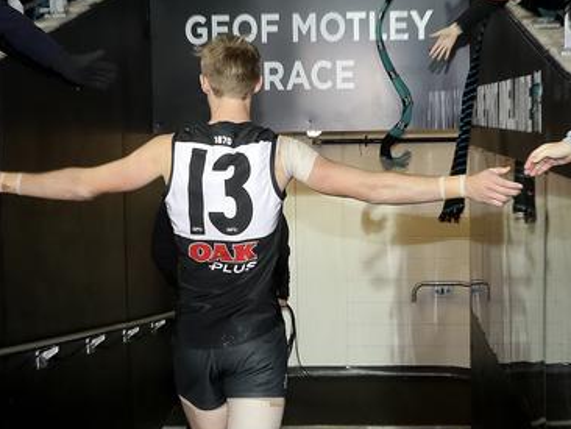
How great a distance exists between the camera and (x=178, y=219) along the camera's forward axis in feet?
12.7

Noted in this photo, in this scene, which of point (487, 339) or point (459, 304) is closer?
point (487, 339)

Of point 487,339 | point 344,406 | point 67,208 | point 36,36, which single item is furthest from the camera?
point 344,406

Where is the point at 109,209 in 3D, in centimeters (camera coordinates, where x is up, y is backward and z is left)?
(3, -727, 99)

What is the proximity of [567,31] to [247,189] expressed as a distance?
73.1 inches

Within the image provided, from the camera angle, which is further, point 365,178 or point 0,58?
point 0,58

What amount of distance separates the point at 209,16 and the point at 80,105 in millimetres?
2237

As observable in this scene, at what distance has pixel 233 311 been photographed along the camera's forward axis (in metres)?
3.90

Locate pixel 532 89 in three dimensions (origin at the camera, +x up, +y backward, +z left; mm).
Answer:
(530, -5583, -1053)

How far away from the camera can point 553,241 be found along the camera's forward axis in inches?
201

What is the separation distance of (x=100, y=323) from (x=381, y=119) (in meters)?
2.72

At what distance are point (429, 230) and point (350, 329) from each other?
1.25 metres

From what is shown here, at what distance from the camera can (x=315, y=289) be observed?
12.6m

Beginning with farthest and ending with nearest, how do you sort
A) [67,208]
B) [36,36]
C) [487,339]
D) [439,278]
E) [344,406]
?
[439,278] > [344,406] > [487,339] > [67,208] > [36,36]

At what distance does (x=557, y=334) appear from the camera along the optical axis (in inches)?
194

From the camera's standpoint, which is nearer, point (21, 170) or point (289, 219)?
point (21, 170)

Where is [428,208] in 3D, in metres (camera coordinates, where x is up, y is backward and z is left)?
(0.06, -12.24, -1.34)

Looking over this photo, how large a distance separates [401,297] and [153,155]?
874 cm

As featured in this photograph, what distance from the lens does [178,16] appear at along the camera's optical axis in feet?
28.4

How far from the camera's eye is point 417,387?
11455 mm

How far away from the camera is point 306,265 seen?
1253 centimetres

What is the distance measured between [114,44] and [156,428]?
2421mm

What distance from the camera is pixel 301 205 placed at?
40.9ft
